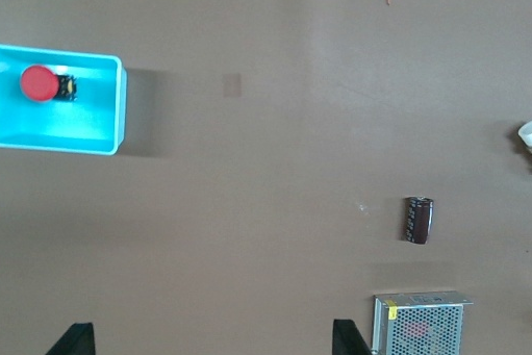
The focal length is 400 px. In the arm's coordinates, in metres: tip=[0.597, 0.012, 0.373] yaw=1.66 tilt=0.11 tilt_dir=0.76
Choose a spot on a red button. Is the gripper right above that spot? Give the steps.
Red button: pixel (38, 79)
Spot straight below the gripper: (213, 175)
Error right in the image ≈ -0.183 m
Error up in the image ≈ 0.124 m
Image right, in the arm's axes = (cos(yaw), sin(yaw)) = (cos(1.66), sin(1.66)) = (-0.089, 0.996)
Image up, in the arm's axes = (-sin(yaw), cos(yaw)) = (-0.996, -0.089)
Move = error right × image right + error up × image up = -0.183 × (-0.089, 0.996) + 0.124 × (-0.996, -0.089) = (-0.107, -0.193) m
Goal = tip + move = (0.597, 0.012) + (-0.107, -0.193) = (0.490, -0.181) m
Distance to move = √((-0.107)² + (-0.193)²) = 0.221 m
Lined up (within 0.02 m)? 0.221 ≥ 0.02, so no
